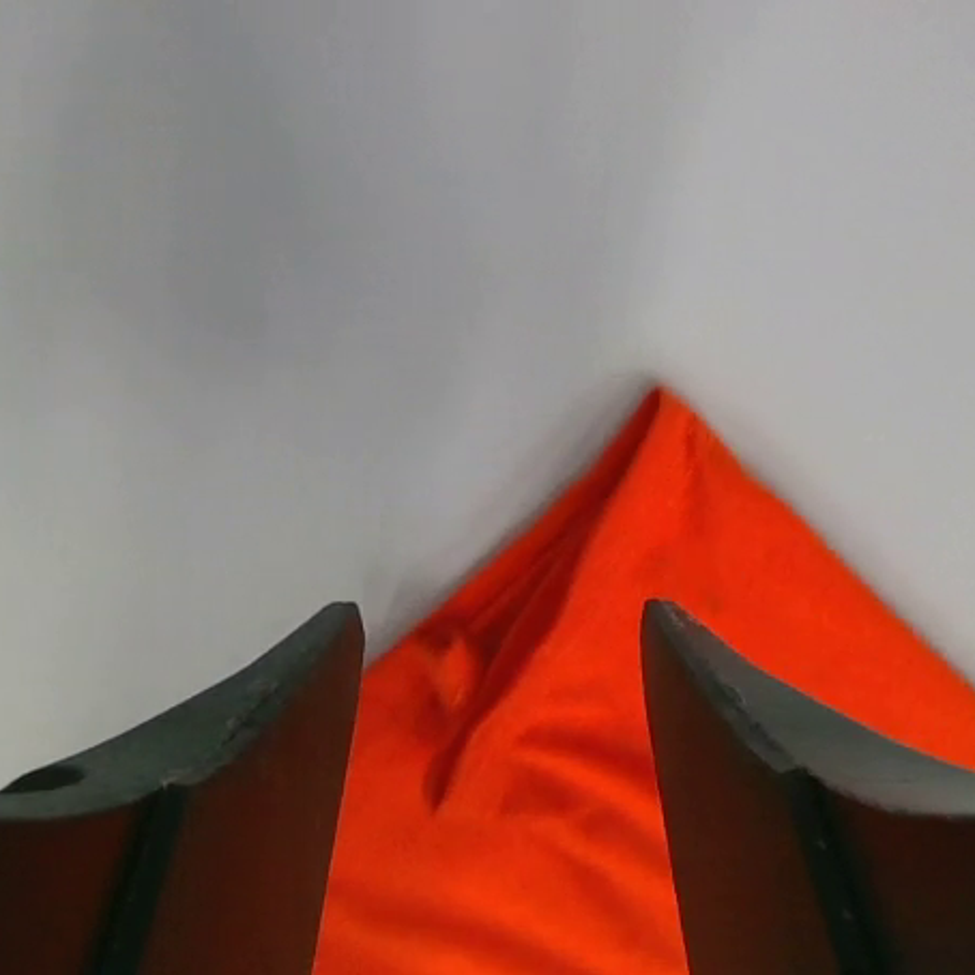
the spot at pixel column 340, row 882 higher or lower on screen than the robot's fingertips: lower
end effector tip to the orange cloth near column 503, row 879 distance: 126 millimeters
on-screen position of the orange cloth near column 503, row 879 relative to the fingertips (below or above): below
